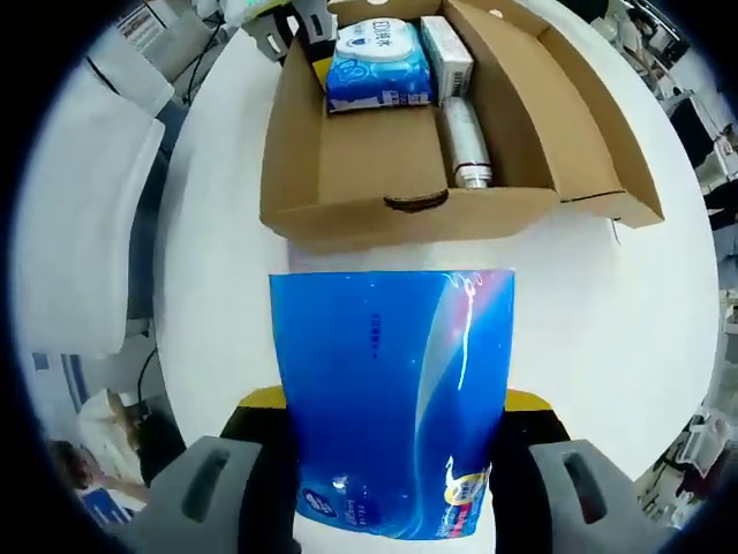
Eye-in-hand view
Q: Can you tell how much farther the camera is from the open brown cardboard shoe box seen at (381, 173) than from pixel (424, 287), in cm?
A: 12.6 cm
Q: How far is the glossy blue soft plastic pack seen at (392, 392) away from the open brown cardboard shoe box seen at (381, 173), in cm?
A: 18.1 cm
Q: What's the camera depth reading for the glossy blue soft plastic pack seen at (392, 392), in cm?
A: 7.0 cm
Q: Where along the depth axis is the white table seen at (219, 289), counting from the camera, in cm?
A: 19.5 cm
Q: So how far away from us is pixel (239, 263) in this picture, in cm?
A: 19.6 cm
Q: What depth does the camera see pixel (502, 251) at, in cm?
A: 18.7 cm
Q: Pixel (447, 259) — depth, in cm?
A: 18.9 cm
